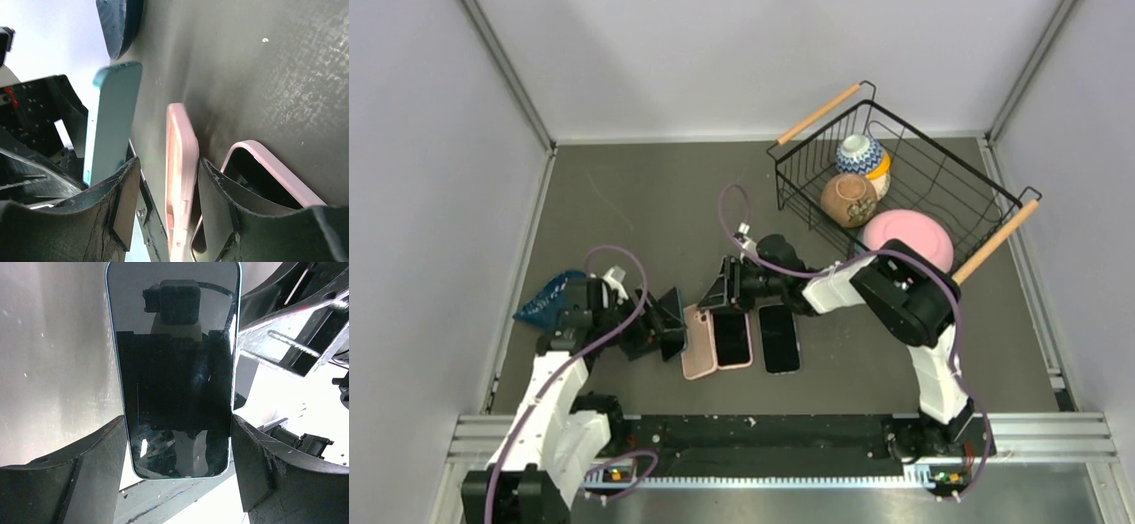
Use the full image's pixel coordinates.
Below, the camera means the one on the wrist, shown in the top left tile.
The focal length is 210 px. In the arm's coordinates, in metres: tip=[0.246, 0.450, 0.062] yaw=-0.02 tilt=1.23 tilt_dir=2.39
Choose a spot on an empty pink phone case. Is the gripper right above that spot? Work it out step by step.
Empty pink phone case: at (182, 164)
Spot straight below the gripper: (220, 154)
Offset right in the image ≈ 0.022 m (measured in the arm's xy plane; from this camera angle, the point appears left of the landing spot)
Offset up in the image ≈ 0.005 m (measured in the arm's xy plane; from this camera angle, the point appears below the landing spot)
Image right, in the arm's axes = (cos(yaw), sin(yaw)) = (cos(-0.02), sin(-0.02)) = (1.000, -0.020)
Image up, in the arm's axes = (-sin(yaw), cos(yaw)) = (0.020, 1.000)
Move = offset right × image right + offset up × image up = 0.022 × (1.000, -0.020) + 0.005 × (0.020, 1.000) = (0.022, 0.005) m
New position = tip + move = (0.246, 0.450) + (0.022, 0.005) = (0.268, 0.455) m
Distance to move = √(0.022² + 0.005²) = 0.023 m
Lined up (within 0.02 m)? 0.023 ≥ 0.02, so no
